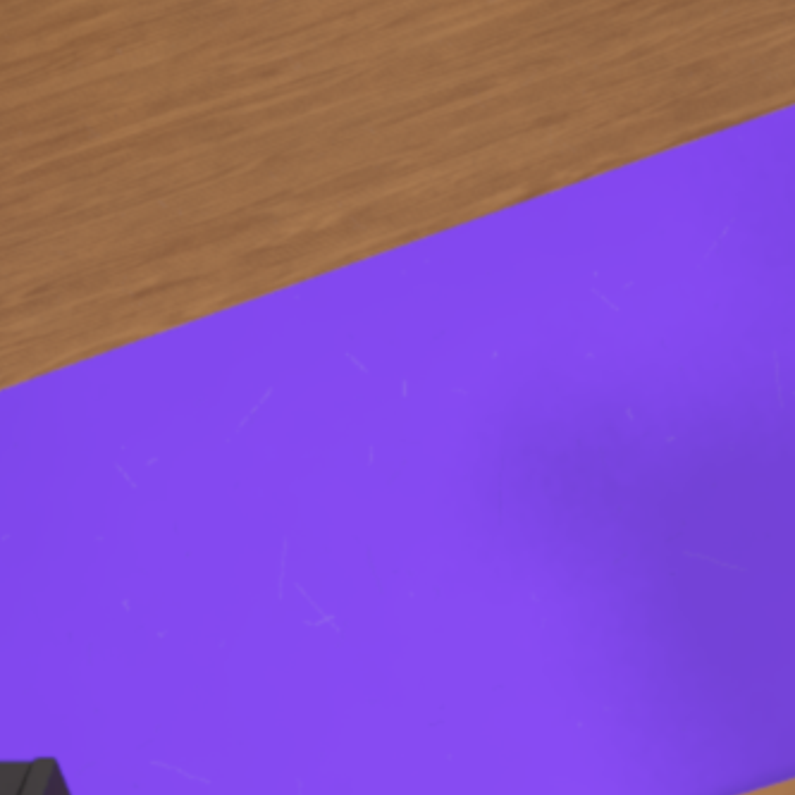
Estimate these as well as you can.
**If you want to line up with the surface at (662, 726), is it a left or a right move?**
right

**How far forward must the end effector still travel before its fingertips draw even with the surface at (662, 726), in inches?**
6.6 in

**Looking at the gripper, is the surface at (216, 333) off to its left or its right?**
left

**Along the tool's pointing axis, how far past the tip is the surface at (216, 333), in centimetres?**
31.4 cm

